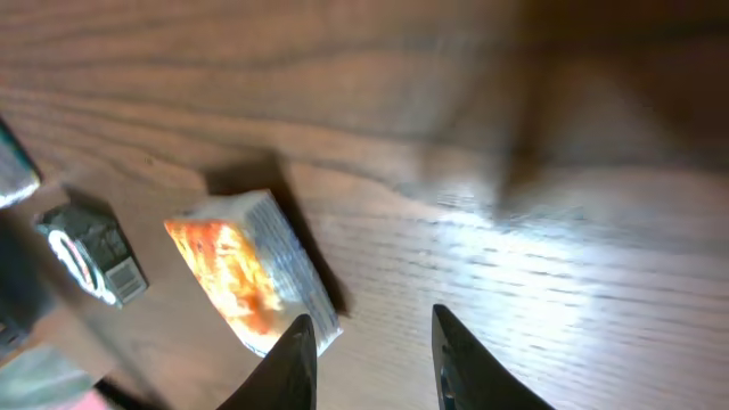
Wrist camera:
Of the spot at column 464, row 42 and the orange packet seen at column 252, row 284, the shallower in depth is the spot at column 464, row 42.
The distance of the spot at column 464, row 42 from the orange packet seen at column 252, row 284 is about 113 millimetres.
The spot at column 580, row 350 and the spot at column 368, row 319 differ in depth, and the closer of them is the spot at column 580, row 350.
The spot at column 199, row 361 is at a depth of 307 millimetres.
The camera sees the spot at column 303, row 166 at a depth of 138 millimetres.
The camera is separated from the spot at column 204, row 34 by 131 millimetres.
